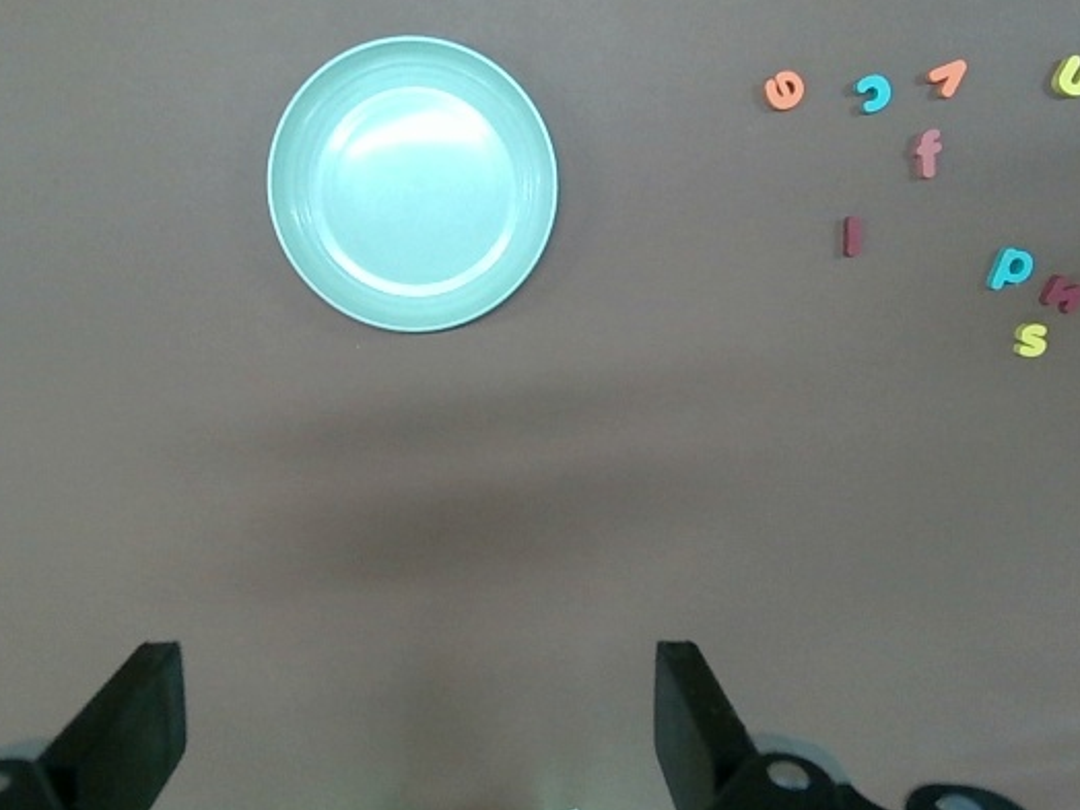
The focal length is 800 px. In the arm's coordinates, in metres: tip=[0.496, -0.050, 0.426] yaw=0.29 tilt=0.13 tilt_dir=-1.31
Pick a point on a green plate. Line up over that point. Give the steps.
Green plate: pixel (413, 167)
Spot straight below the gripper: (459, 322)
Gap right in the picture ≈ -0.031 m
Gap up in the picture ≈ 0.107 m
Picture right, in the arm's axes = (cos(yaw), sin(yaw)) = (cos(0.29), sin(0.29)) = (0.958, 0.286)
Picture up, in the arm's axes = (-sin(yaw), cos(yaw)) = (-0.286, 0.958)
Move = gap right × picture right + gap up × picture up = -0.031 × (0.958, 0.286) + 0.107 × (-0.286, 0.958) = (-0.060, 0.094) m
Goal = tip + move = (0.496, -0.050) + (-0.060, 0.094) = (0.436, 0.044) m
Length of the move = √((-0.060)² + 0.094²) = 0.112 m
Lined up before moving (within 0.02 m)? 0.112 ≥ 0.02, so no
